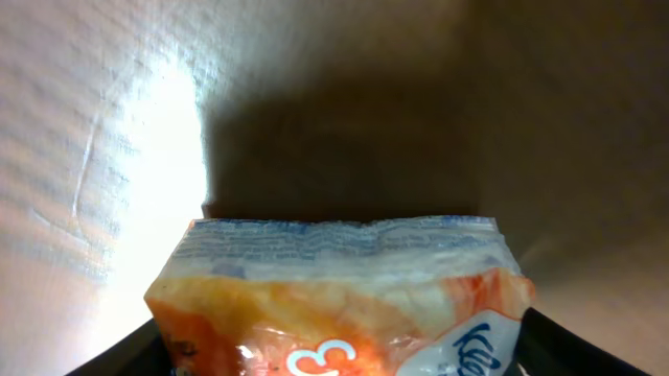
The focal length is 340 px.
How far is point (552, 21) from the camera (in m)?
0.060
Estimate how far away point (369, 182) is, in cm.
7.8
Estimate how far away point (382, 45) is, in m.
0.063
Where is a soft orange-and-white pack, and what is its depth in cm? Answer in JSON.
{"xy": [335, 282], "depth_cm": 6.3}
